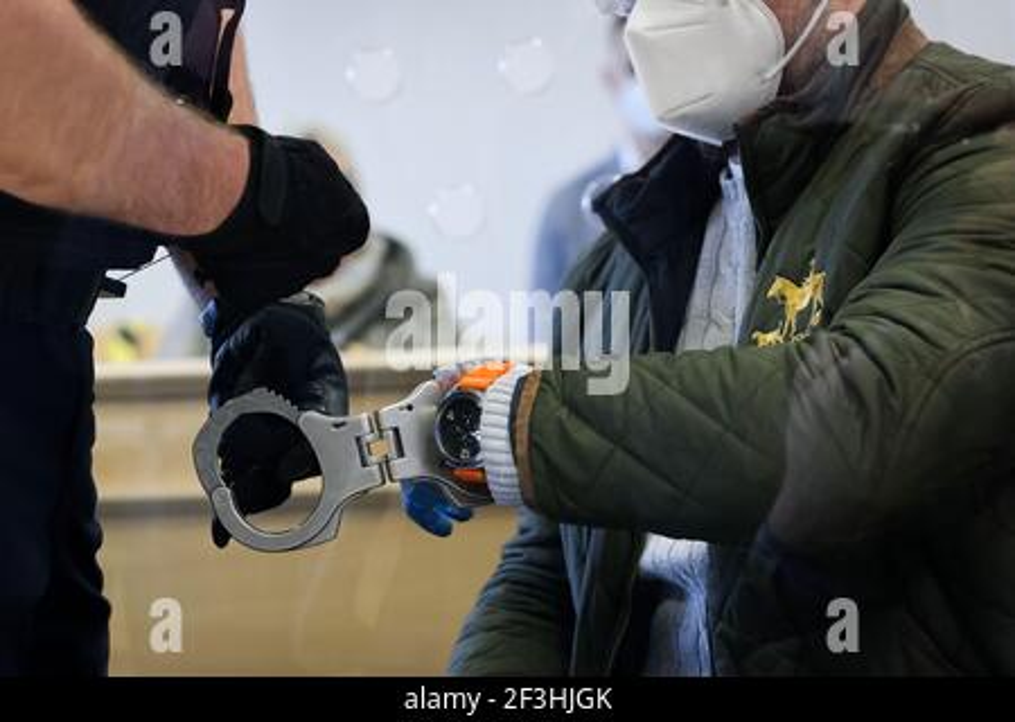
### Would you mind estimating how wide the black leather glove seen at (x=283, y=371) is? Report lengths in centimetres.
about 9.6 cm

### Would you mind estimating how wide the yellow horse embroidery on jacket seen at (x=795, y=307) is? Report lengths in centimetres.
about 4.0 cm

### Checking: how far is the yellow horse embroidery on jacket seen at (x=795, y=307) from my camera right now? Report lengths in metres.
about 1.562 m

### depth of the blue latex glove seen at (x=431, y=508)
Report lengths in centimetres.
about 161.8 cm

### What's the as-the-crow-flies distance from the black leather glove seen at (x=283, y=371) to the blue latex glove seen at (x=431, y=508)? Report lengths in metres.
about 0.141 m

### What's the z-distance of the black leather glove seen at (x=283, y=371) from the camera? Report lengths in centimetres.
about 160.3 cm

